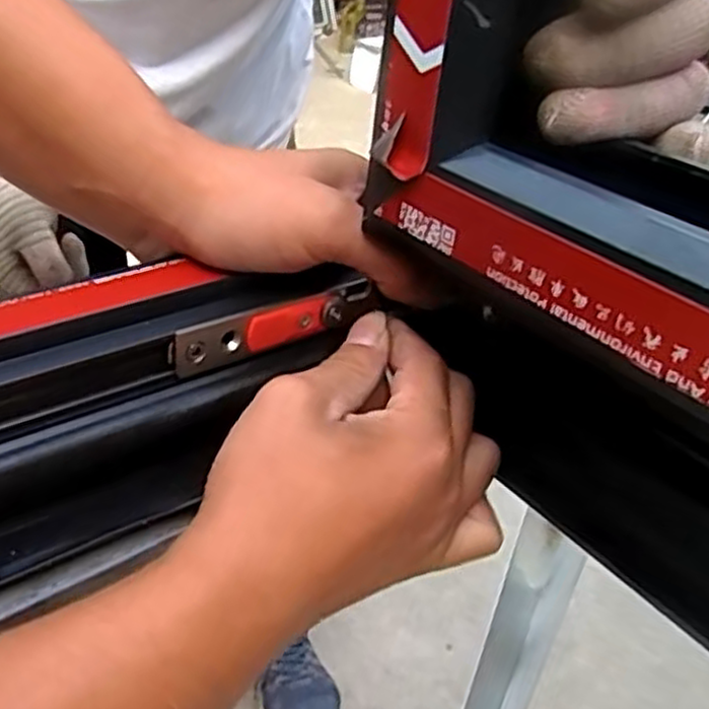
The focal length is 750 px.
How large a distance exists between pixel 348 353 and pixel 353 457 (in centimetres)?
5.8

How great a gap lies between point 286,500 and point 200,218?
11.4 centimetres

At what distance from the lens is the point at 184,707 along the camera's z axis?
213 mm

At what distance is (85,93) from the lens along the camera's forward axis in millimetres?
269

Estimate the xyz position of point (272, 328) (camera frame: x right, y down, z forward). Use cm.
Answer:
(-3.5, -1.1, 30.0)

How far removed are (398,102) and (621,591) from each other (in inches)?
53.92

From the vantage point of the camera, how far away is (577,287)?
0.206 meters

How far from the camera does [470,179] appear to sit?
22.7 cm

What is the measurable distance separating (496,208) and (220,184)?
0.114 m

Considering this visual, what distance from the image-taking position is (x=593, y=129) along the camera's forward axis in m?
0.240

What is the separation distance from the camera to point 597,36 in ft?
0.745

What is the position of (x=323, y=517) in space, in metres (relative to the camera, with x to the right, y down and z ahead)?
(-0.012, 0.052, 0.245)

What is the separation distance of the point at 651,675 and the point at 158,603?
1.290 m

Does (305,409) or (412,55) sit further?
(305,409)

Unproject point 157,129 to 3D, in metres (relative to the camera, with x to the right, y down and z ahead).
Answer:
(-0.077, -0.087, 0.279)

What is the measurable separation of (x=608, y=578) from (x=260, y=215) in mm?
1344

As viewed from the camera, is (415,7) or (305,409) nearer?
(415,7)

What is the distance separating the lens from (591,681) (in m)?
1.285

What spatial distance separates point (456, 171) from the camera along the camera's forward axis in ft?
0.755

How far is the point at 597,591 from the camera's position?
4.711 ft
